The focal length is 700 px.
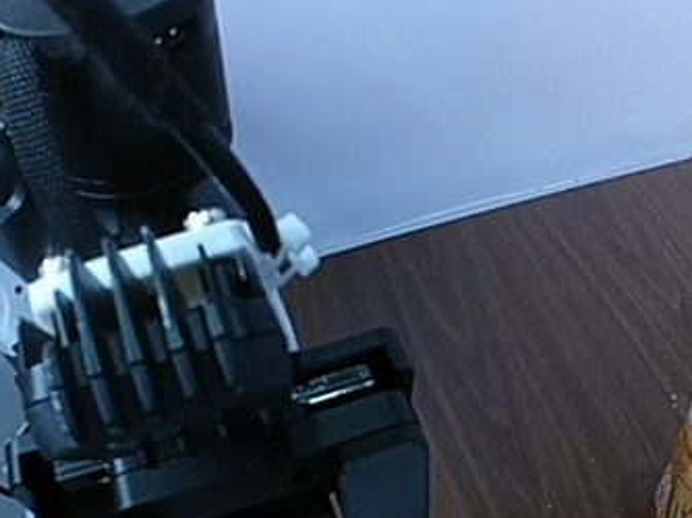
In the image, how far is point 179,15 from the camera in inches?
5.92

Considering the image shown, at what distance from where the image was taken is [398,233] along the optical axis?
715 millimetres

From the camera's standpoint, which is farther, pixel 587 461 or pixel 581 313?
pixel 581 313

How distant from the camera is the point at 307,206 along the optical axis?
723mm

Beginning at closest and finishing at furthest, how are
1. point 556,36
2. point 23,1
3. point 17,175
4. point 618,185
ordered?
1. point 23,1
2. point 17,175
3. point 556,36
4. point 618,185

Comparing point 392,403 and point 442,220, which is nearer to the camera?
point 392,403

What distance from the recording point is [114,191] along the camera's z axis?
0.573 ft

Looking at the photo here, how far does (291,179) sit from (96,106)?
548 millimetres

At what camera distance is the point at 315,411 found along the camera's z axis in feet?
0.51

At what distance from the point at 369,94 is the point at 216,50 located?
0.51 m

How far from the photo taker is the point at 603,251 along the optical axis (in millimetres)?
638

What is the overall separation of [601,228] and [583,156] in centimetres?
13.1

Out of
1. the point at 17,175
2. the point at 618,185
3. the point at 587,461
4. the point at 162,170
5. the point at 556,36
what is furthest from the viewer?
the point at 618,185

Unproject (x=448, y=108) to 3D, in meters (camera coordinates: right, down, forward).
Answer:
(0.102, -0.150, 0.689)

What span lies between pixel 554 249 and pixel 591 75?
0.20 meters

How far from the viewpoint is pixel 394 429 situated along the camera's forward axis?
0.15m

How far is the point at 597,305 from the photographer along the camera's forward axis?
59.1cm

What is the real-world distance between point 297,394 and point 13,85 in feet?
0.33

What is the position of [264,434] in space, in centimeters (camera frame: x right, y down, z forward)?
(-1.8, 3.8, 14.7)

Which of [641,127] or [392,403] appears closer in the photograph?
[392,403]

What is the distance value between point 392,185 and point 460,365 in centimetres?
23.4

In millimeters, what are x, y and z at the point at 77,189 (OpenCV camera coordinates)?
(-70, -19, 175)

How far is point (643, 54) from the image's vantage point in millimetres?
697
